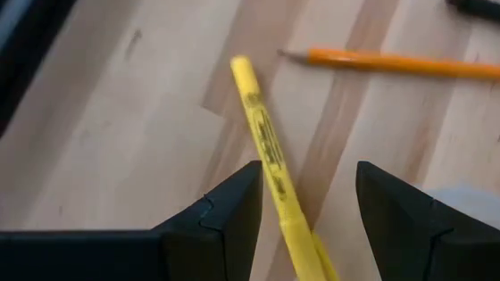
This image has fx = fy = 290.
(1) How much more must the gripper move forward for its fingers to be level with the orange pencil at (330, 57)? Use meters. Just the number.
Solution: 0.049
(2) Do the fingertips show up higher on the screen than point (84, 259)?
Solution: yes
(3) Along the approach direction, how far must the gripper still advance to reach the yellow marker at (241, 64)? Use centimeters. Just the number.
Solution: 3.9
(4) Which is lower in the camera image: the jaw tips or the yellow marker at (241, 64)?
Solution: the jaw tips
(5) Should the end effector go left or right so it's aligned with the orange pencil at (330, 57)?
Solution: right
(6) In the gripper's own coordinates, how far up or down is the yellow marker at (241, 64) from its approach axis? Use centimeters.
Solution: up by 3.7
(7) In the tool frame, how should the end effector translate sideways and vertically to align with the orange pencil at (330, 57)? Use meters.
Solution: right by 0.011, up by 0.039
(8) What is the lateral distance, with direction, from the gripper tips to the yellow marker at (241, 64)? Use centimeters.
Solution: left by 3.2
